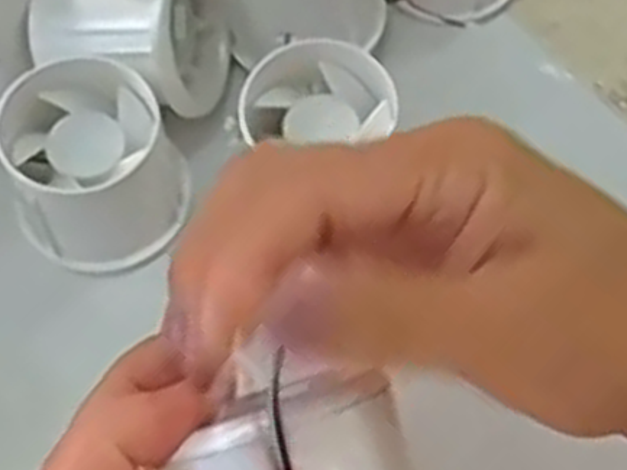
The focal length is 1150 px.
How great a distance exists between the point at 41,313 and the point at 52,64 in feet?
0.270

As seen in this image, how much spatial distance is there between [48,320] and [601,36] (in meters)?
0.227

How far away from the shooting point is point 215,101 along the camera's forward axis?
0.413 meters

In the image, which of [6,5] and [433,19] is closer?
[6,5]

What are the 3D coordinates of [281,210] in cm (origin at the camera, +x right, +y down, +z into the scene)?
(-0.6, -0.5, 22.9)

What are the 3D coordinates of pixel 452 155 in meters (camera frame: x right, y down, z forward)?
(0.030, -0.017, 0.242)

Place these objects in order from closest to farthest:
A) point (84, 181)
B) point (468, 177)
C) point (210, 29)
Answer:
point (468, 177) → point (84, 181) → point (210, 29)

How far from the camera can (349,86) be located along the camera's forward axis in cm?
38.5

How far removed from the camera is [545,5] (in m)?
0.438

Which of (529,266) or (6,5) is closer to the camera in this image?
(529,266)

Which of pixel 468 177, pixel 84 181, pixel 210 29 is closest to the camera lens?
pixel 468 177

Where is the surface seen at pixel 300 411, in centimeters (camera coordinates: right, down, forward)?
(-0.3, 3.7, 24.0)

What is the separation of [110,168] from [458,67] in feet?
0.461

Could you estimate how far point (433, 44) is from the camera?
1.424ft

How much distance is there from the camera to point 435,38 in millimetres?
434

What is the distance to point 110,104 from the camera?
15.23 inches

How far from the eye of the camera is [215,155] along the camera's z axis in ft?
1.356

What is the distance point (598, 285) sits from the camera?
0.244 meters

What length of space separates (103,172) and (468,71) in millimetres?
146

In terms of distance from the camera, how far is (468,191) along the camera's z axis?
237mm

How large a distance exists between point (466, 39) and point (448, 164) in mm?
204
